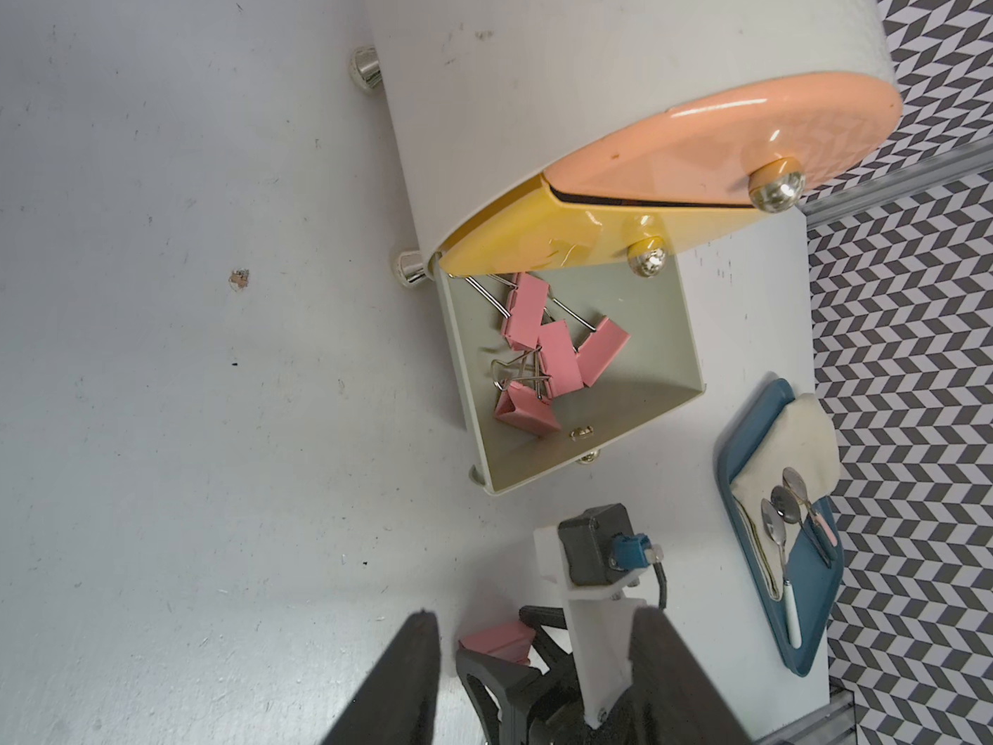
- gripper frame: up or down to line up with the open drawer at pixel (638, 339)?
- In the end effector's frame, pointing straight at the open drawer at pixel (638, 339) requires the gripper to move down.
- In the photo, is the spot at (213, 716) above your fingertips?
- No.
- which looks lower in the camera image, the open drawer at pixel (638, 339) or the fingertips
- In the camera image, the fingertips appear lower than the open drawer at pixel (638, 339).
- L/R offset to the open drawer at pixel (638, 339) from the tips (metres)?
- Roughly 0.104 m to the right for the open drawer at pixel (638, 339).
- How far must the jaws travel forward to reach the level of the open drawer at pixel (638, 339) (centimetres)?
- It's 28.4 cm.
